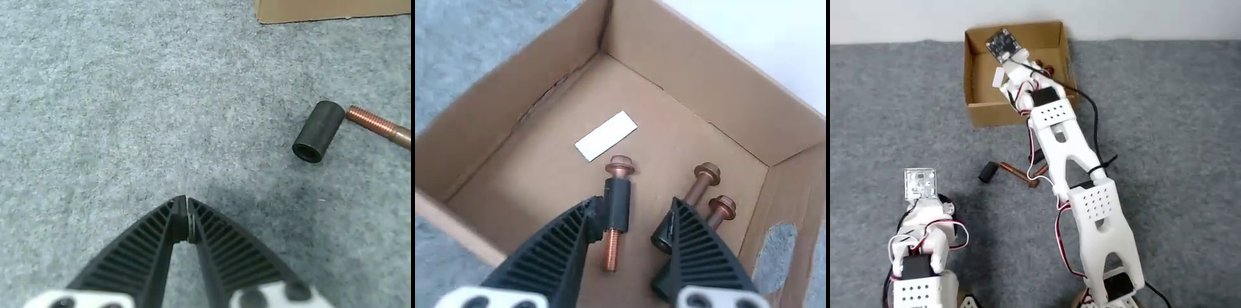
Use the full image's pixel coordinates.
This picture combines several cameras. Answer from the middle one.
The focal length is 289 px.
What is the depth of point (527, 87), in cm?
18.2
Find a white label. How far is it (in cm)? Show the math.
Pixel: (606, 136)
Opposite edges: (599, 126), (613, 146)
Apparent size = √((613 − 599)² + (146 − 126)²) = 24 px
Real size ≈ 1.8 cm
Depth = focal length × real size ÷ apparent size = 289 × 1.8 ÷ 24 = 21.7 cm
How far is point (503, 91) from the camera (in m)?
0.16
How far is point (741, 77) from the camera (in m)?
0.20
